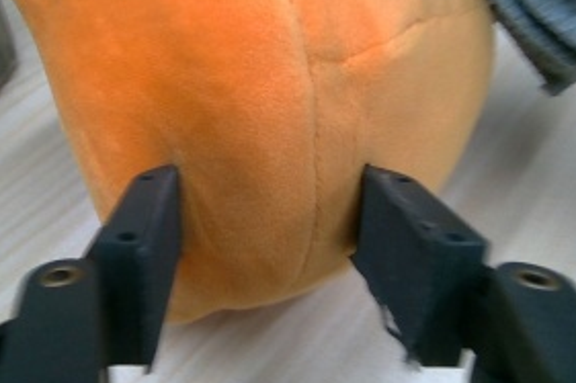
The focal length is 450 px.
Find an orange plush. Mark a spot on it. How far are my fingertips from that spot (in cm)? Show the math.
Where the fingertips would meet: pixel (274, 205), depth ≈ 11.2 cm
Orange plush: pixel (267, 60), depth ≈ 9.8 cm
Ahead = object depth − fingertip depth = 9.8 − 11.2 = -1.4 cm
Right of the fingertips ≈ -0.3 cm
Down from the fingertips ≈ -3.3 cm
Total distance = √(ahead² + right² + down²) = √((-1.4)² + (-0.3)² + (-3.3)²) = 3.6 cm
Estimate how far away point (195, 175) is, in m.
0.095
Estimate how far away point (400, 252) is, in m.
0.081
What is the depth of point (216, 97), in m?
0.101
